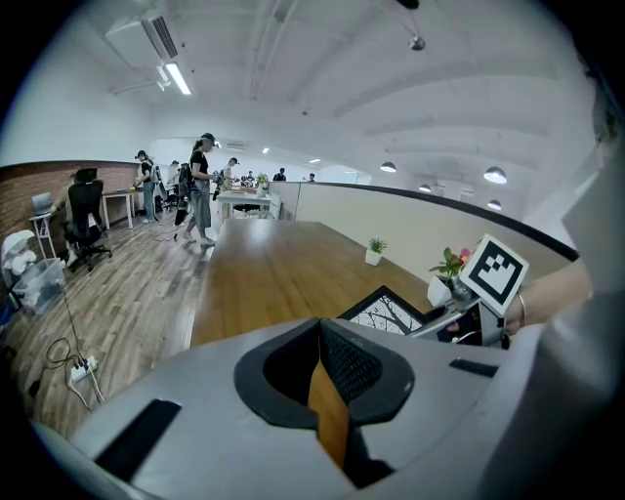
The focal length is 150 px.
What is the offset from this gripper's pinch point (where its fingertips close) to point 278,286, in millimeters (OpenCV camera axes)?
(-82, 28, 188)

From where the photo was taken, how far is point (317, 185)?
103.7 cm

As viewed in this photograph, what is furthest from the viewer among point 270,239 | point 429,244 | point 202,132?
point 202,132

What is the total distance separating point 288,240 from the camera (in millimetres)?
560

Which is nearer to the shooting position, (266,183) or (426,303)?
(426,303)

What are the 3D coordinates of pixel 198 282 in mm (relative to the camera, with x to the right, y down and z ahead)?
(-1146, 347, 1223)

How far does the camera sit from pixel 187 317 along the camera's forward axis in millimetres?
847

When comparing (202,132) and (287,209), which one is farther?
(202,132)

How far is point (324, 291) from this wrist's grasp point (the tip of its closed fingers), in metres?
0.206

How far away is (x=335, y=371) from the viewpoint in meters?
0.081

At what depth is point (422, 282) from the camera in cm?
40.6

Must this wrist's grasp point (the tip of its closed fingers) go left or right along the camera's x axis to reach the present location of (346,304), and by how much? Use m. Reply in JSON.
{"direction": "right", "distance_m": 0.057}

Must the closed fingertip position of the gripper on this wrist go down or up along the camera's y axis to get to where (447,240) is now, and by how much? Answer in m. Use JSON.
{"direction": "up", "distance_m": 0.075}

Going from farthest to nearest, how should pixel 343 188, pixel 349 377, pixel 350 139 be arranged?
1. pixel 350 139
2. pixel 343 188
3. pixel 349 377

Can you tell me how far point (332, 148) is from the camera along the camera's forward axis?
4.248 meters

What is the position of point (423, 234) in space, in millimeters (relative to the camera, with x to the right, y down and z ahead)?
(363, -43, 424)

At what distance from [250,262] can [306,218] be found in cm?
89.3

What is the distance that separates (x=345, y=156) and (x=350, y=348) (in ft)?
18.098

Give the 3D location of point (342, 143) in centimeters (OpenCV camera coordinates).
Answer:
(92.4, -345.2, 419.5)

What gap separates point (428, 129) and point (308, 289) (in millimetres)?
5342

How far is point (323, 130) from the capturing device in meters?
3.851

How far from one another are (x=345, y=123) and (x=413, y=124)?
2.101 m

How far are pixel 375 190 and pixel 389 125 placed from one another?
15.673 ft

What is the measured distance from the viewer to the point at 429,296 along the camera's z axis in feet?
1.047

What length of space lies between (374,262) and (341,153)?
5.124m

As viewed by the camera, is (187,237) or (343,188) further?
(187,237)

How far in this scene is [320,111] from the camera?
3487 millimetres
